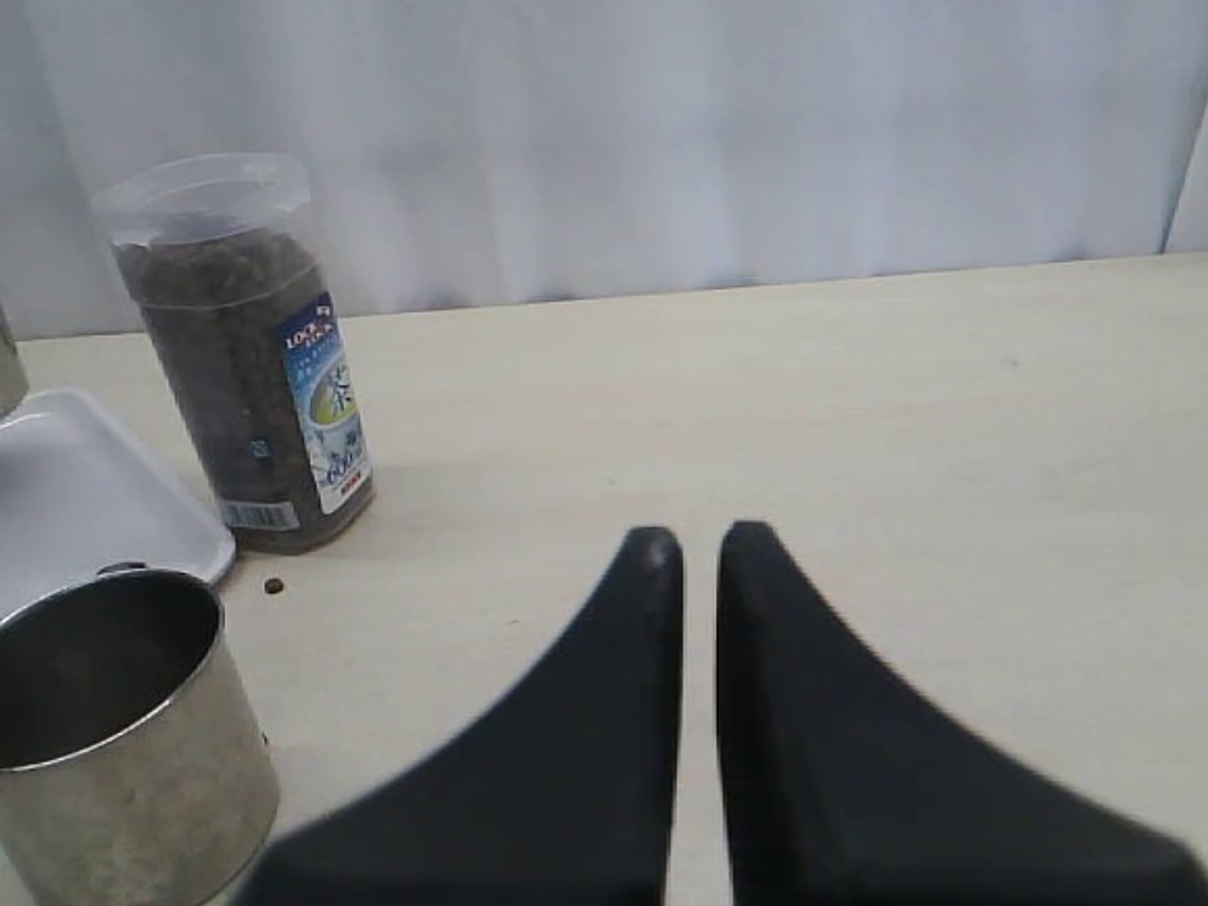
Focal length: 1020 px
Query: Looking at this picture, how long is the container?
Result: approx. 183 mm
